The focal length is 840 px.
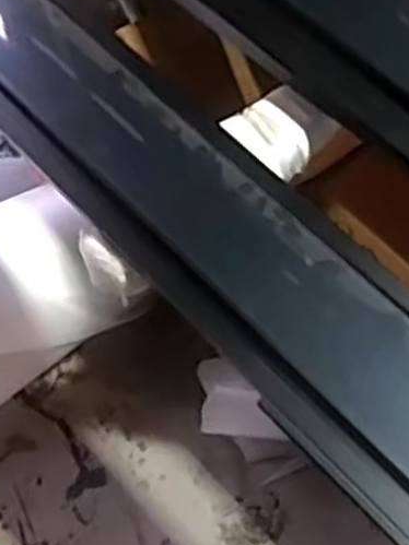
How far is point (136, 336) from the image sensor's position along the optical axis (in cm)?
174.4

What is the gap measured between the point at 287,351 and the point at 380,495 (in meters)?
0.155

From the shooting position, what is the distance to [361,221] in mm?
1601

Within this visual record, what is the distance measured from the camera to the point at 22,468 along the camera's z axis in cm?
169.1

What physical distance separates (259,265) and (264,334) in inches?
2.93

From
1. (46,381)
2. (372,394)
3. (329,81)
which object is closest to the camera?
(372,394)

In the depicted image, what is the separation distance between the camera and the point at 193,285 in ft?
2.669

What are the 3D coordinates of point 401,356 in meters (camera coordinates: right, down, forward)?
(0.177, 0.075, 0.741)

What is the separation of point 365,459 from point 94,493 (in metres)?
1.044

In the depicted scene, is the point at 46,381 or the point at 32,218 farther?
the point at 46,381

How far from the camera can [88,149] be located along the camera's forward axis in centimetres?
90.0

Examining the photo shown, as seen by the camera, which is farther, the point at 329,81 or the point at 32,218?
the point at 32,218

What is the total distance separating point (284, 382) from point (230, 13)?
406mm

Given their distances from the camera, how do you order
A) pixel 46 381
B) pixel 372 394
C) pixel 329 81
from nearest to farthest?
1. pixel 372 394
2. pixel 329 81
3. pixel 46 381

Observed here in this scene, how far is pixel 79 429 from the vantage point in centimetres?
171.6

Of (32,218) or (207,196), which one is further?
(32,218)

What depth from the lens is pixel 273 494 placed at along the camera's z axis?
5.212ft

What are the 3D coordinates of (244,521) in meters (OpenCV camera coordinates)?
(0.075, 0.470, 1.566)

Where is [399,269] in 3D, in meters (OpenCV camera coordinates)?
(0.360, -0.006, 1.534)

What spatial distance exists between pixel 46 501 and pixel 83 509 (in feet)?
0.247

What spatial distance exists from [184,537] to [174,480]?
11.1 centimetres

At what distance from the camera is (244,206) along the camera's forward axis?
84.8cm

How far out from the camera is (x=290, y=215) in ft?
2.741
